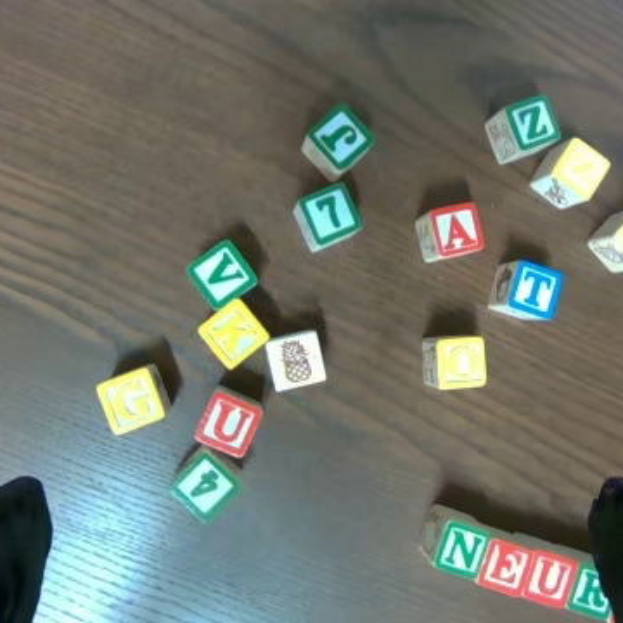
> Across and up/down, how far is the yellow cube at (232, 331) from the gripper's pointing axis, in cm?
4.7 cm to the left, 7.8 cm down
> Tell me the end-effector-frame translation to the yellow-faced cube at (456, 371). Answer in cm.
8.4 cm to the right, 10.8 cm down, 21.7 cm forward
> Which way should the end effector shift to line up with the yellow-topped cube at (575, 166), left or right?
right
